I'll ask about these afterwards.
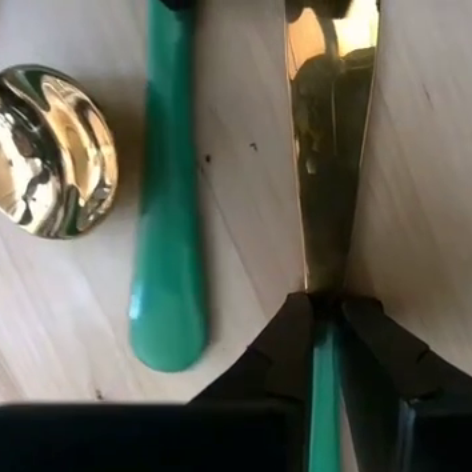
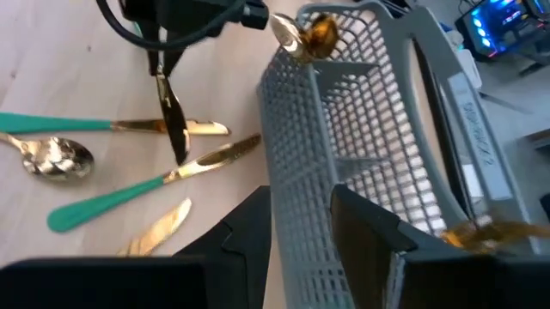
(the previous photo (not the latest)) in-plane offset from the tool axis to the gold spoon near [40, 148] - left 6.4 cm / up 4.0 cm
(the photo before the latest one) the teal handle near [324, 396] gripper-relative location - left 0.0 cm / down 2.3 cm / back 0.6 cm
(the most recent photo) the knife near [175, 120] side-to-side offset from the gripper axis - left 11.2 cm
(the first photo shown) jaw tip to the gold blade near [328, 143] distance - 4.0 cm
